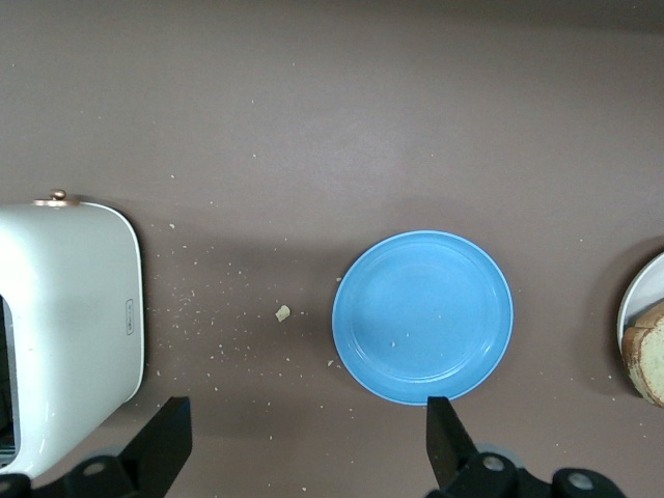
Operator: Would the bread slice seen at x=644, y=337 come within reach after the fingertips travel 1.1m straight toward it? (yes/no)
Robot: Yes.
Operator: Given that the toaster seen at x=73, y=344 won't move, must the bread slice seen at x=644, y=337 go left or right to reach it?
Robot: Left.
Operator: Would a 0.3m advance along the gripper axis move the fingertips beyond the level of the toaster seen at x=73, y=344? (yes/no)
Robot: Yes.
